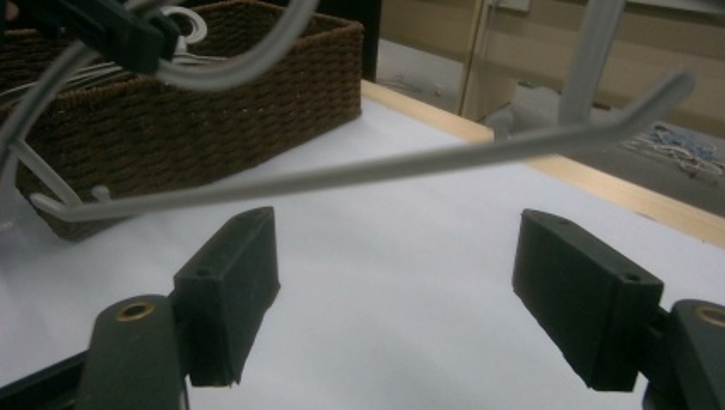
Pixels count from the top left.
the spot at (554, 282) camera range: 3.3 inches
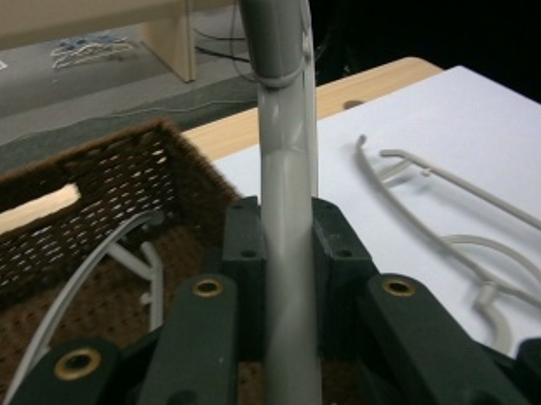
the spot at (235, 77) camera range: 74.0 inches
